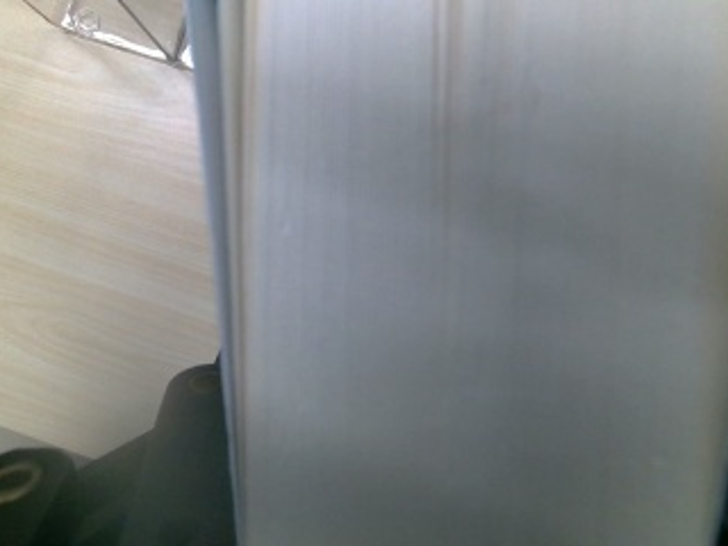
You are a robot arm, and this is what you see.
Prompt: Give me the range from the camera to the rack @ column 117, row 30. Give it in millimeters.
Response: Maybe 296 mm.

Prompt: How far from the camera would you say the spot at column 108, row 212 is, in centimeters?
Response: About 30.0 cm from the camera.

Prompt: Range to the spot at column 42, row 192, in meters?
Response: About 0.299 m.

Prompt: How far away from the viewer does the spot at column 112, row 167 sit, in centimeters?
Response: Maybe 29.9 cm.

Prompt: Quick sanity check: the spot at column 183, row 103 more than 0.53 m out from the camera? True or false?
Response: False

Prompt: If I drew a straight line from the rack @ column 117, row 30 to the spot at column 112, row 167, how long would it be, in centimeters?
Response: approx 8.5 cm

